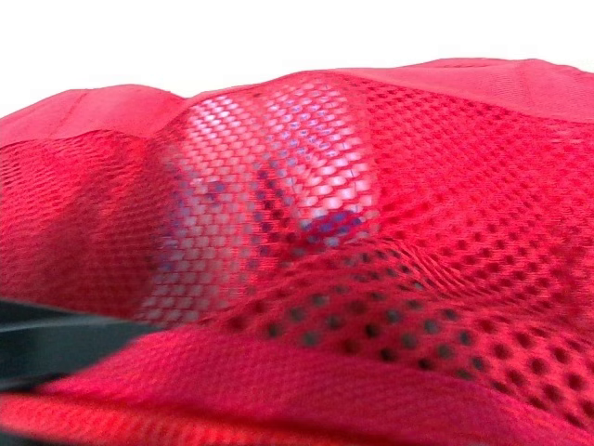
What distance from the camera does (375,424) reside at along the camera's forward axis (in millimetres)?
56

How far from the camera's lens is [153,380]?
2.43 inches

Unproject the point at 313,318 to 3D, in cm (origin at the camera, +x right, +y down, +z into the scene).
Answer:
(0.3, 1.9, 7.4)

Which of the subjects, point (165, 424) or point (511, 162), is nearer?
point (165, 424)

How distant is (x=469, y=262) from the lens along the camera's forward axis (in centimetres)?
9.8

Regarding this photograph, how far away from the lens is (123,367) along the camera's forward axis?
63mm

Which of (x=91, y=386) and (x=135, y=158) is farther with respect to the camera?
(x=135, y=158)

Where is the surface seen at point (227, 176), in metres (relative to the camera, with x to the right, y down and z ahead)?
(-0.023, -0.015, 0.118)

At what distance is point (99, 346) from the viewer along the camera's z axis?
0.211 ft

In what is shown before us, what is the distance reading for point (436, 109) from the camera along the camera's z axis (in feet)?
0.429

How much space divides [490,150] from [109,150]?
5.59 inches

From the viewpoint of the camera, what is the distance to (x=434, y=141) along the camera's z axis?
0.122m

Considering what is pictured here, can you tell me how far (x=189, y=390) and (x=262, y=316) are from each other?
2.1cm

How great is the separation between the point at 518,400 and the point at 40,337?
3.32 inches

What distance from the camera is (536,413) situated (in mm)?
60

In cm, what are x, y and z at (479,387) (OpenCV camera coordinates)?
(3.1, 2.8, 6.2)

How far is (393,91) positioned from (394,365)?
0.104m

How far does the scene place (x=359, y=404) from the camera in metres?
0.058

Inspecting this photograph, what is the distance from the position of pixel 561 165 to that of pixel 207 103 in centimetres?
12.9

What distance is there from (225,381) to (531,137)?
4.99 inches

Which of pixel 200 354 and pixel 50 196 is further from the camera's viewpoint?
pixel 50 196
